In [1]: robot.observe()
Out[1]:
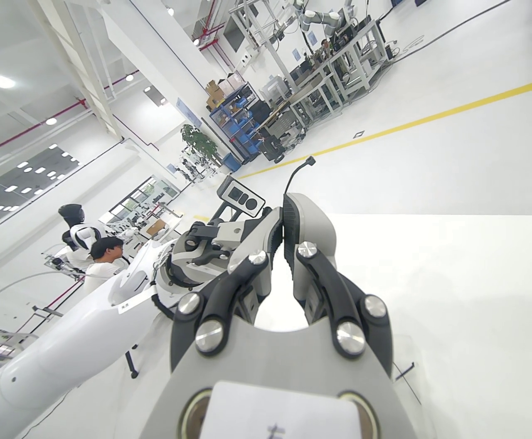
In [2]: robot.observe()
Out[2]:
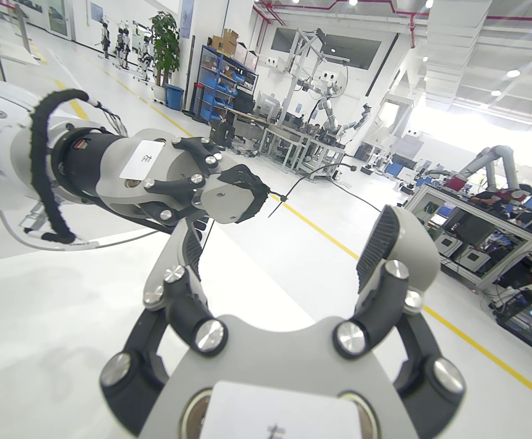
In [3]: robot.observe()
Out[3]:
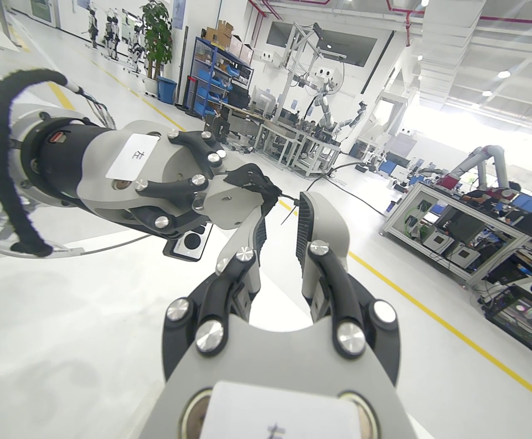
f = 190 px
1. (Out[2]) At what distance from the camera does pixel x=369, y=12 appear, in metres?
4.83 m
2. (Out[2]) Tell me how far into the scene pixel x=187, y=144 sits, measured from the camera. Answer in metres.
0.15 m
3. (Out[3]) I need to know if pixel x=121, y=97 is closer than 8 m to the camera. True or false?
true
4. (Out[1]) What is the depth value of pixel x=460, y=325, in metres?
0.25 m
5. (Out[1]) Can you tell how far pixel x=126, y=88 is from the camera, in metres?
5.75 m
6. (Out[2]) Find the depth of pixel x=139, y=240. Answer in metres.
0.44 m
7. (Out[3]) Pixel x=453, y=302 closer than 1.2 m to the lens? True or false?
false
